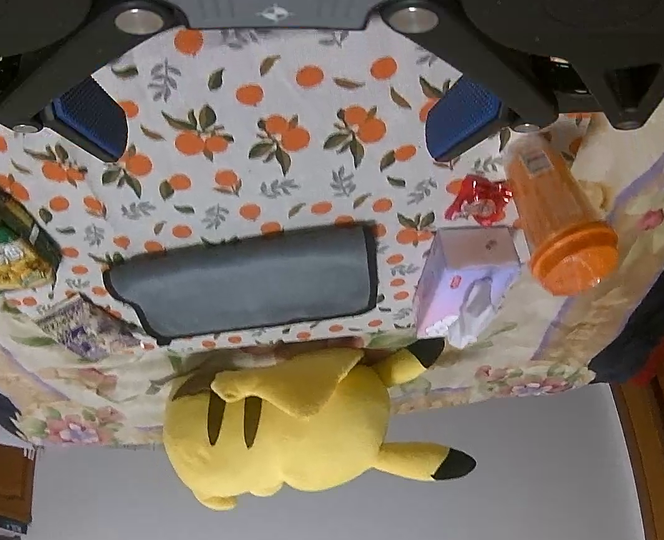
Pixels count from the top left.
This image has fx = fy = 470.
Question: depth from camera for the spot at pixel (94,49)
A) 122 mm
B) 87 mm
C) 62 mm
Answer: C

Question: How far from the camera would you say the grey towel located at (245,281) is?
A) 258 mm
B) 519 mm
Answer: B

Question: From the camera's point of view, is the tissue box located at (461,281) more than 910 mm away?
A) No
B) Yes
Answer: A

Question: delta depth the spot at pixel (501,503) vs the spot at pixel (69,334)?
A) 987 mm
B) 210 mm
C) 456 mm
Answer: A

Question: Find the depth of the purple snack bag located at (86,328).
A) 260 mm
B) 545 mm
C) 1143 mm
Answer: B

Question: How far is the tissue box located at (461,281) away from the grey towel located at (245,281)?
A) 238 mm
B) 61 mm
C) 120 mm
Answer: A

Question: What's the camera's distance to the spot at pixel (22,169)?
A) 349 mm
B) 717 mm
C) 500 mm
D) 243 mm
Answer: A

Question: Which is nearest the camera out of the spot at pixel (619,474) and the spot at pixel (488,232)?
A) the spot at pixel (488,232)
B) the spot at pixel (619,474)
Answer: A

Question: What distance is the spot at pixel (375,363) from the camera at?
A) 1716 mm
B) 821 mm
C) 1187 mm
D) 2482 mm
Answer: B

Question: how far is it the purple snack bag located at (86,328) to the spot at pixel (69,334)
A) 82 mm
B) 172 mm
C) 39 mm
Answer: C

